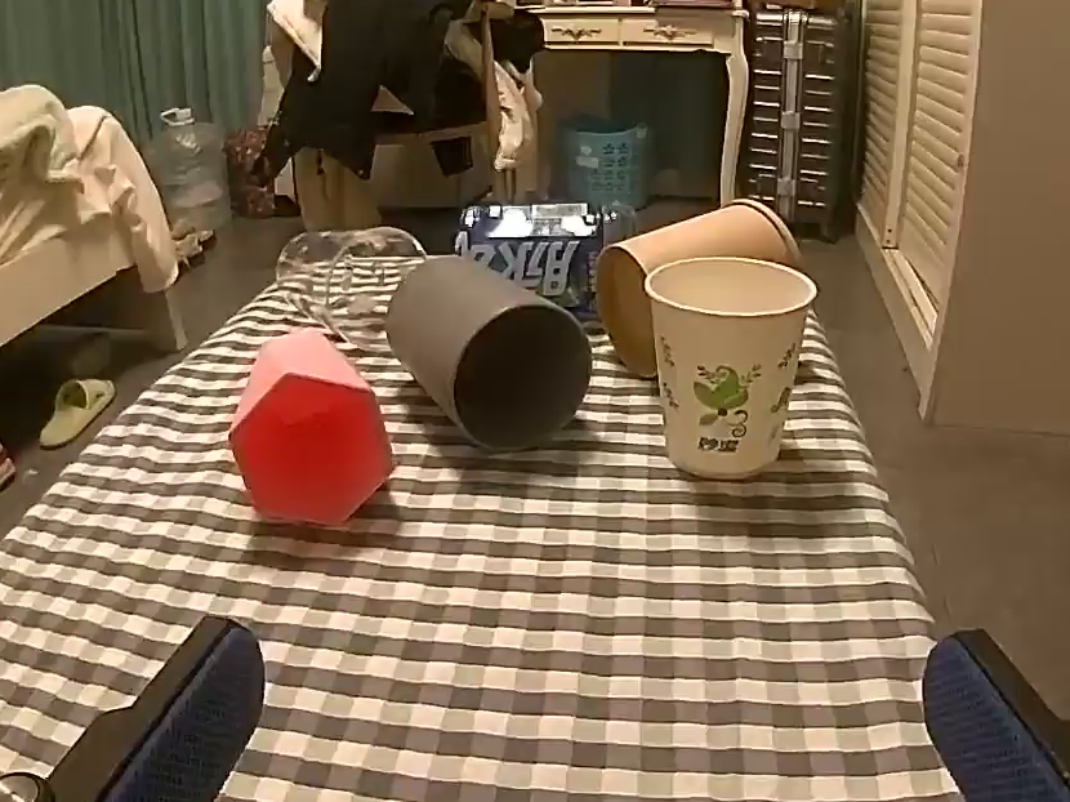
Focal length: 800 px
Suppose the white paper cup at (729, 321) and a cup placed at the exact middle of the image trade positions. Which way does the white paper cup at (729, 321) travel, right or left?
Answer:
left
Would the NumPy slice img[:, img.shape[1] // 2:] include the white paper cup at (729, 321)?
Answer:
yes
Which direction, left or right, in the image should the grey cup at (535, 379) be carried to place it onto the red hexagonal cup at (307, 426)?
Answer:
left
In standard image pixel coordinates, would the check x(the brown paper cup at (743, 228)) < x(the grey cup at (535, 379)) pass?
Answer:
no
